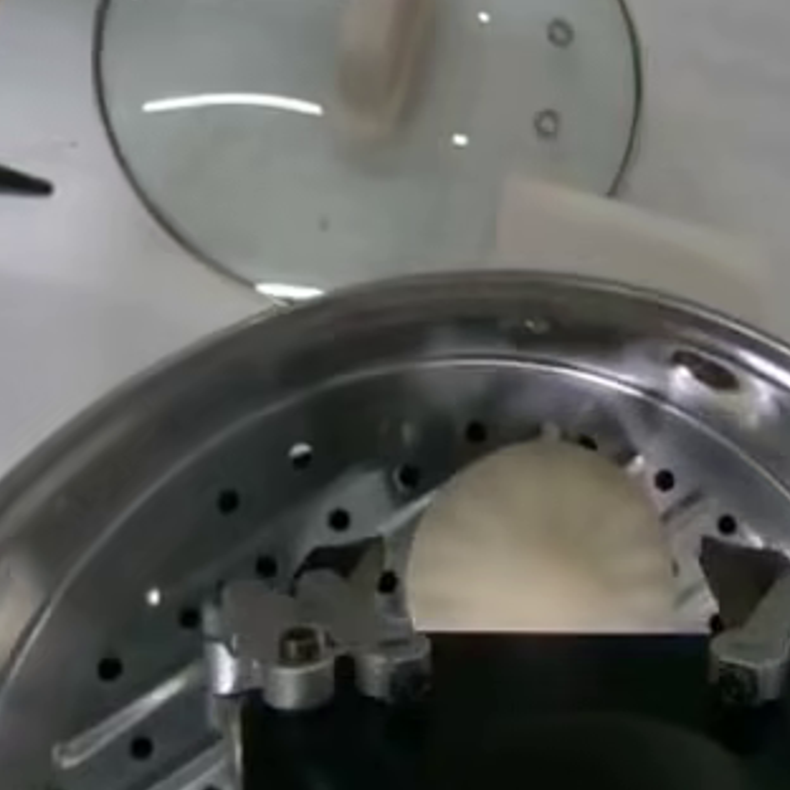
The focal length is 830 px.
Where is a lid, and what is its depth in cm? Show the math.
Location: (312, 206)
Edge pixels: (100, 92), (636, 92)
Size in the image = 636 - 100 = 536 px
Physical size ~ 27.6 cm
Distance from the camera = focal length * physical size / size in the image = 830 * 27.6 / 536 = 42.7 cm
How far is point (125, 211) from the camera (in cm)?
40.4
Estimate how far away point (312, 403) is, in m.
0.26
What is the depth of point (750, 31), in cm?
47.4
